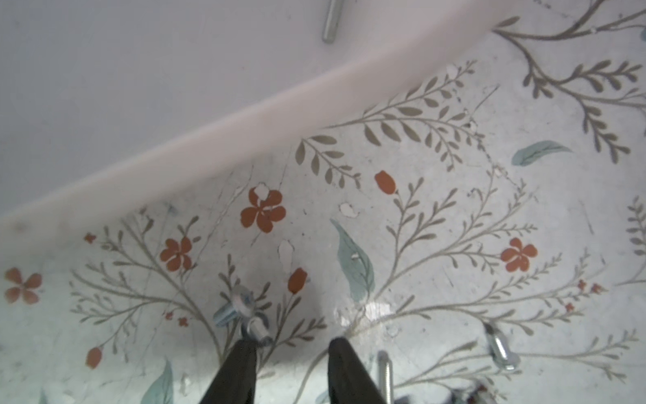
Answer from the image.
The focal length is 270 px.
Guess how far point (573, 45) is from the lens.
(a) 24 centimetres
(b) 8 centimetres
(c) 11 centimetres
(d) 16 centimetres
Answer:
c
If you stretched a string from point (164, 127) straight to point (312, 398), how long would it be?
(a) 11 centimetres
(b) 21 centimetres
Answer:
a
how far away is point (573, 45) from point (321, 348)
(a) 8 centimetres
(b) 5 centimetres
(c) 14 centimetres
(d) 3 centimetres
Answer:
c
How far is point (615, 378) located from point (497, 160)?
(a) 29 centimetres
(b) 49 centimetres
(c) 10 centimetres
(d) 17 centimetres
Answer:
c
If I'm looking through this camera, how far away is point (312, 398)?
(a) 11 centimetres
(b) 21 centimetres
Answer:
a
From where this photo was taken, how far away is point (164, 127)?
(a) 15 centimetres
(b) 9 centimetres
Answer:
b
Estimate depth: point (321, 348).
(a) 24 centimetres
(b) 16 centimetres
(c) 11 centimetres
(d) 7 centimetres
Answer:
c
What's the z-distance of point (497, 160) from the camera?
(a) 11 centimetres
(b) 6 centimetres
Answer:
a
